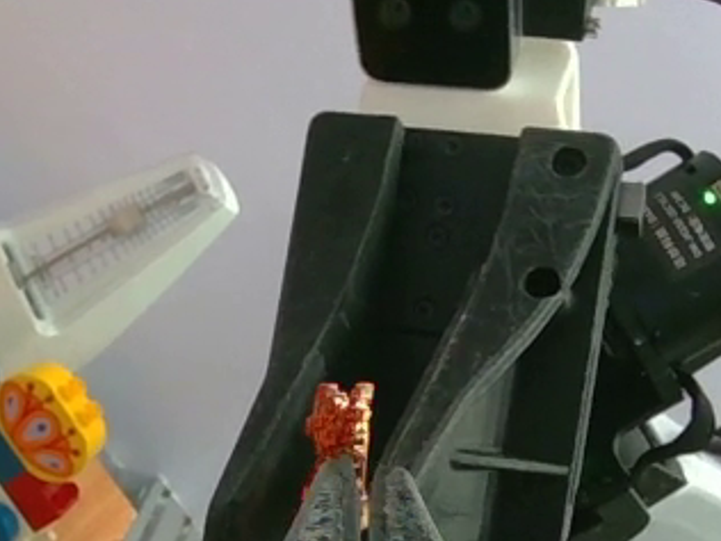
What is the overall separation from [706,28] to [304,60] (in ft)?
0.944

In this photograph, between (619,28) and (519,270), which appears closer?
(519,270)

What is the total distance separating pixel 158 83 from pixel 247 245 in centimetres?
13.3

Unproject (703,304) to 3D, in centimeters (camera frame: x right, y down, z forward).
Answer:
(10.3, 1.1, 29.5)

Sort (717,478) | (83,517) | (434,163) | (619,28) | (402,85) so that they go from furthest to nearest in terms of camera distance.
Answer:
(619,28)
(83,517)
(717,478)
(402,85)
(434,163)

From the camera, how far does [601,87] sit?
2.386ft

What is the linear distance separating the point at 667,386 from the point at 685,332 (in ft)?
0.090

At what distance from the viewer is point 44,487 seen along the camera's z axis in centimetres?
53.4

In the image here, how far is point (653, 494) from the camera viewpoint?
36.8 cm

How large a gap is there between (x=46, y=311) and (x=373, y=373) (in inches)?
16.78

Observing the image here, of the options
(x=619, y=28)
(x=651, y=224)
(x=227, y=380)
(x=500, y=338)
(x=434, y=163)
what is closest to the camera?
(x=500, y=338)

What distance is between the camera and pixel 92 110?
73.8 centimetres

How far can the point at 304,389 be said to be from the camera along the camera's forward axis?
0.625 feet

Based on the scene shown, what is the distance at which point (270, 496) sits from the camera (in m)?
0.171

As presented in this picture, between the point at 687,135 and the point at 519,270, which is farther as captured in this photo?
the point at 687,135

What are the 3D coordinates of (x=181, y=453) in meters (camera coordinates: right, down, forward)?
(-0.145, 0.149, 0.794)

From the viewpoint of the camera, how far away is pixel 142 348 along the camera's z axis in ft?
2.544

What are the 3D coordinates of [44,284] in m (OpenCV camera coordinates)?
(-0.195, 0.009, 0.616)

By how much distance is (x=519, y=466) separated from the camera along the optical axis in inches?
8.29

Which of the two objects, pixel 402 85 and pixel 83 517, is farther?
pixel 83 517

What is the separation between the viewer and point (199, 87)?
2.407 feet

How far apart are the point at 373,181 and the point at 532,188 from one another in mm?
38

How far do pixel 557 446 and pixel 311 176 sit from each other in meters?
0.085
